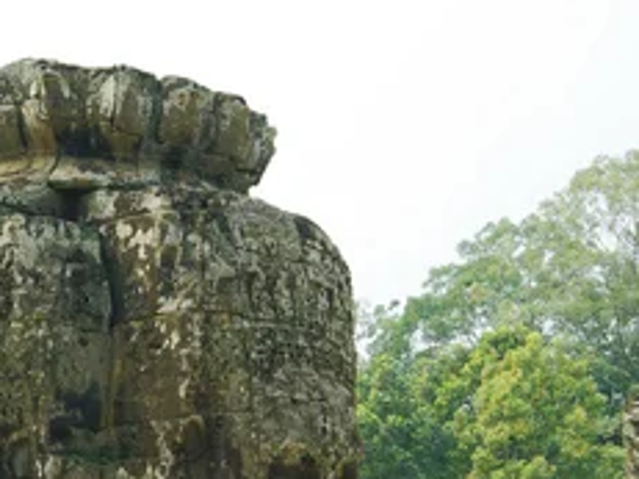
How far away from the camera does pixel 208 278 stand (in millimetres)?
3813

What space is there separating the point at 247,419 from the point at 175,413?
0.20 meters

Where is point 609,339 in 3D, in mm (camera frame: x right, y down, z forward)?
(6865, 2423, 33669)

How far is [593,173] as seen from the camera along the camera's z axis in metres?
37.6

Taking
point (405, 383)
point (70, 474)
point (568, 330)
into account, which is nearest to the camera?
point (70, 474)

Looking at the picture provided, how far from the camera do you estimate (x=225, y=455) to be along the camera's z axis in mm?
3691

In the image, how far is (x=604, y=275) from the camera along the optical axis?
118ft

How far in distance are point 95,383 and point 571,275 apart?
107 ft

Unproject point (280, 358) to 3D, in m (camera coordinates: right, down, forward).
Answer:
(-0.11, 0.33, 3.81)

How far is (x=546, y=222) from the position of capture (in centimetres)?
3734

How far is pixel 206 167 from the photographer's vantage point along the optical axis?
14.1ft

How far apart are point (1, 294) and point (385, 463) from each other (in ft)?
60.8

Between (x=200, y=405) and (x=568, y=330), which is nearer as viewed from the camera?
(x=200, y=405)

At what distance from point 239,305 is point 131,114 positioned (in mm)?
714

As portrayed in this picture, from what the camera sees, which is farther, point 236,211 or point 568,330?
point 568,330

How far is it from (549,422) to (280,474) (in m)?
19.5

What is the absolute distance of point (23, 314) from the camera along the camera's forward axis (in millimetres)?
3716

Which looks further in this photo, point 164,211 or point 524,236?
point 524,236

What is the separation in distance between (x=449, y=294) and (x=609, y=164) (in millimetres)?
6560

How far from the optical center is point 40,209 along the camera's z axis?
13.0 feet

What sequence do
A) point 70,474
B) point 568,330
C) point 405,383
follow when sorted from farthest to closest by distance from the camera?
1. point 568,330
2. point 405,383
3. point 70,474

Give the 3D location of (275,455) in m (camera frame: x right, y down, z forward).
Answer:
(-0.12, 0.59, 3.69)

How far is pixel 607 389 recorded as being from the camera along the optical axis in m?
32.1
